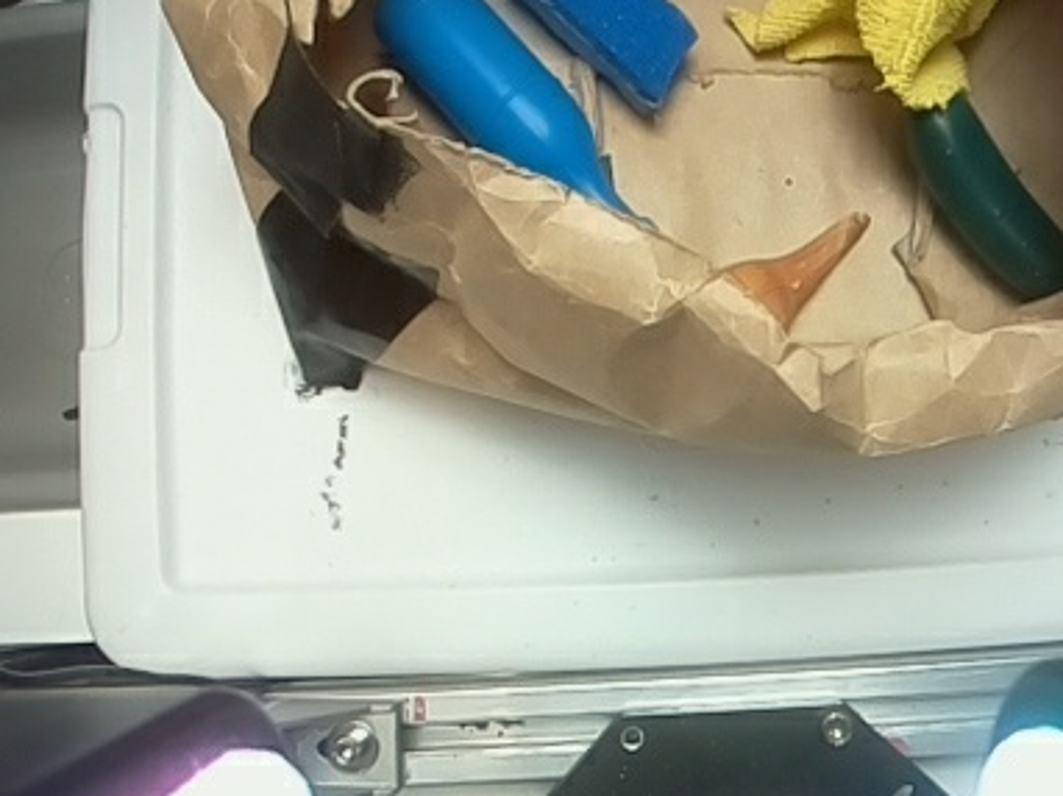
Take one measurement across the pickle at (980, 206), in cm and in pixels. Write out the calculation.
Physical size ≈ 2.6 cm
Endpoints: (948, 230), (1020, 179)
Size in the image = √((1020 − 948)² + (230 − 179)²) = 88 px
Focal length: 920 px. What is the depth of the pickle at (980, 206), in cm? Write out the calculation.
Distance = focal length × physical size ÷ size in the image = 920 × 2.6 ÷ 88 = 27.2 cm
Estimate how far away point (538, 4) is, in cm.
29.1
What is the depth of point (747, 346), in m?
0.181
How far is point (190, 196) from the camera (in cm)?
31.2
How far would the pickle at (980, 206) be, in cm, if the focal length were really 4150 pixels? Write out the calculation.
Distance = focal length × physical size ÷ size in the image = 4150 × 2.6 ÷ 88 = 122.6 cm
